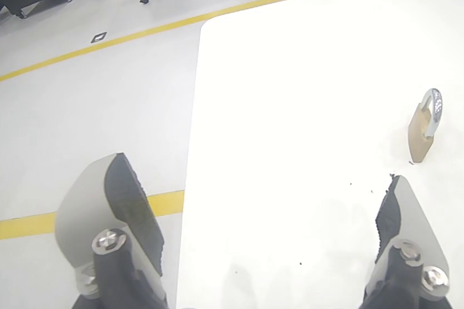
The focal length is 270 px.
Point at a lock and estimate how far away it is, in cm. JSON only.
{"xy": [422, 135], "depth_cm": 23.2}
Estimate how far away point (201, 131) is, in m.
0.33
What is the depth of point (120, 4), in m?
2.38
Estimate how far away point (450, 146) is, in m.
0.25
